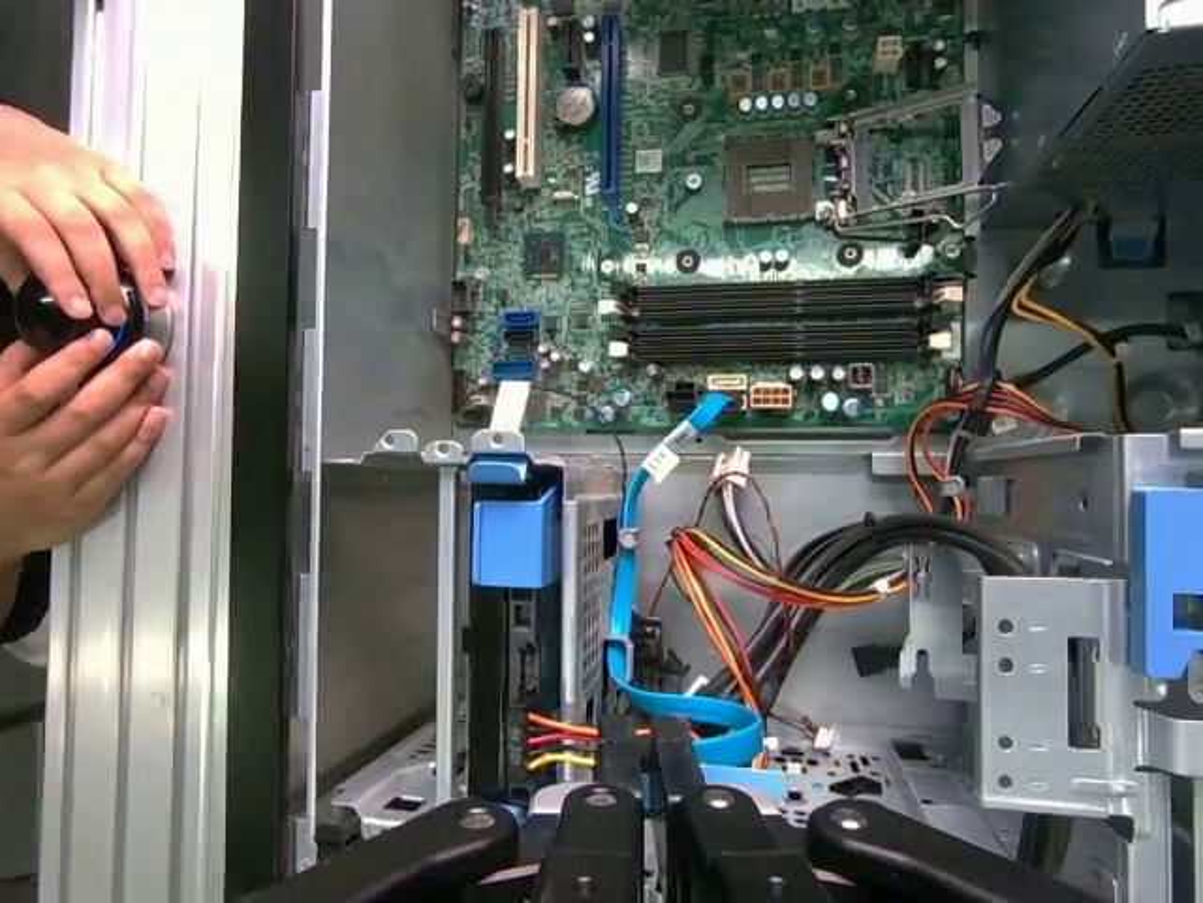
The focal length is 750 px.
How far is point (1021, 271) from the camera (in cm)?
31.9
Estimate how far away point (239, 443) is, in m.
0.23
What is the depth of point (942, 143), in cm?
33.9
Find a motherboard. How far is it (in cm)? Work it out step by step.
Location: (720, 196)
Endpoints: (459, 217), (972, 217)
Apparent span = 972 - 459 = 513 px
Physical span ~ 24.7 cm
Depth = focal length * physical span / apparent span = 750 * 24.7 / 513 = 36.1 cm
